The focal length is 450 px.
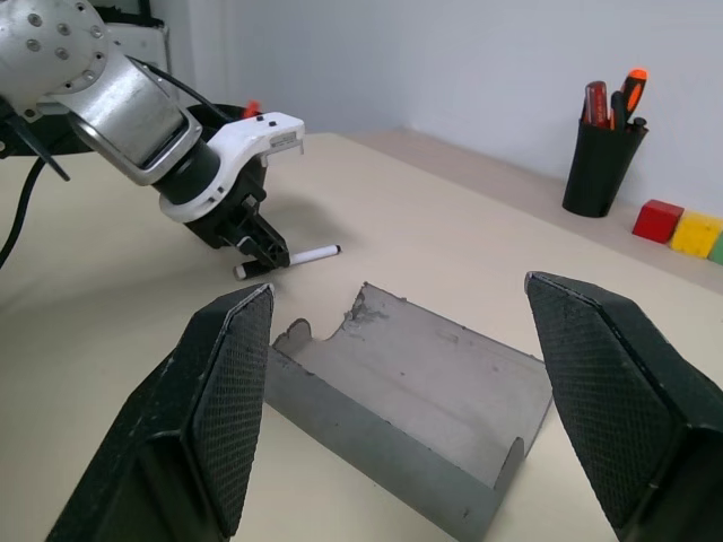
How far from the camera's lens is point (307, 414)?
0.810ft

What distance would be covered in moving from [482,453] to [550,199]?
1.658ft

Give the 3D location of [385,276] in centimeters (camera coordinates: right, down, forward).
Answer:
(2.7, 0.8, 41.4)

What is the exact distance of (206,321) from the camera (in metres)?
0.078

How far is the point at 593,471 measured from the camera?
75 millimetres

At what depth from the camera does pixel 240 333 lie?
79 millimetres

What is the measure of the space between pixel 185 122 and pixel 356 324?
18.1 centimetres

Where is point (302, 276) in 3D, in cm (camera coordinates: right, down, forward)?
(-4.9, 0.8, 40.0)

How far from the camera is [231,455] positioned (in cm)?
7.1

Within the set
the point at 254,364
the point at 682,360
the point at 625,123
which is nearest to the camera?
the point at 682,360

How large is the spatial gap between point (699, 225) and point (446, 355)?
419 millimetres

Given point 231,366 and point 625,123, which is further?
point 625,123

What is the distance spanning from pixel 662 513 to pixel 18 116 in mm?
315

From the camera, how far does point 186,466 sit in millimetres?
60

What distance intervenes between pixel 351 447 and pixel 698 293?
41.4 cm

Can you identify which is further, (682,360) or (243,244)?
(243,244)

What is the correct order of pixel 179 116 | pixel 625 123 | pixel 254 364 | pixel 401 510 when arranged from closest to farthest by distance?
pixel 254 364 < pixel 401 510 < pixel 179 116 < pixel 625 123

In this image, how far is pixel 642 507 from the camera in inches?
2.51

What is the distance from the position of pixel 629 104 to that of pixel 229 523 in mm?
649

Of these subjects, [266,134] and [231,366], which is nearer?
[231,366]

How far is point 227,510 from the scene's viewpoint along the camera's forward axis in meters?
0.069

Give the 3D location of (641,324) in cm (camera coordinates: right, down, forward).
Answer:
(4.5, 0.9, 7.1)

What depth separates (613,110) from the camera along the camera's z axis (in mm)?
552
